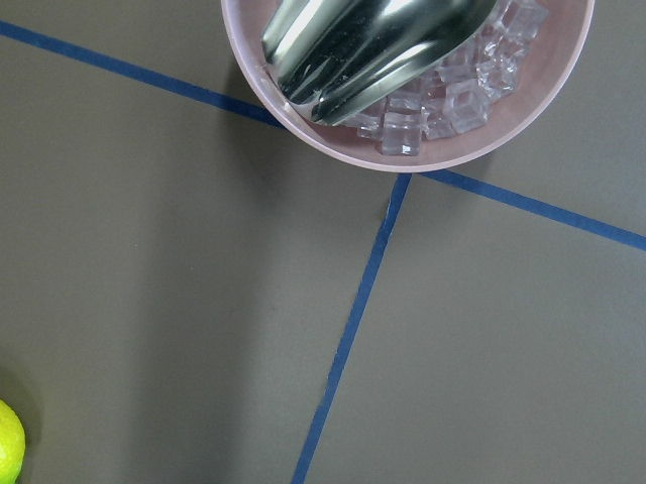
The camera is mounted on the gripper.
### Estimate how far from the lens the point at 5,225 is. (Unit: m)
0.363 metres or so.

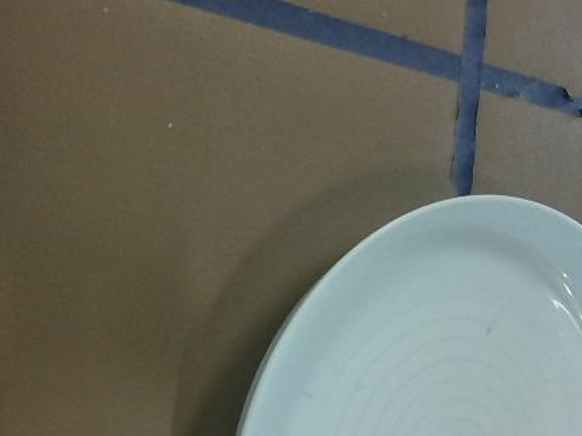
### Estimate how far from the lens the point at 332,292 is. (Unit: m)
0.195 metres or so.

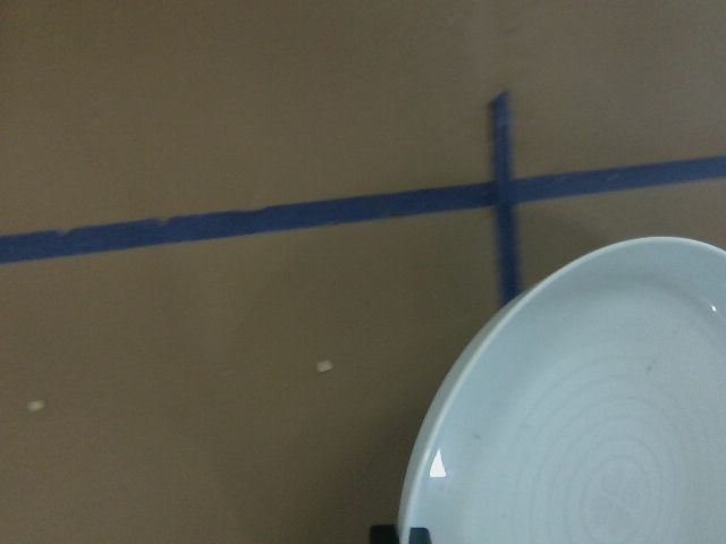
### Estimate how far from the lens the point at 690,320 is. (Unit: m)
0.196 metres or so.

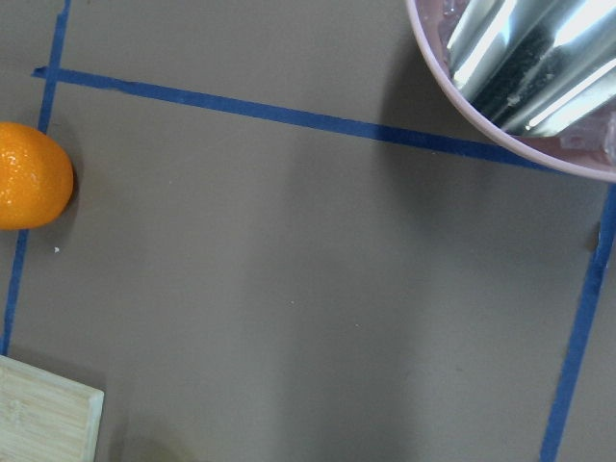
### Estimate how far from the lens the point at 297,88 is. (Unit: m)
0.306 metres or so.

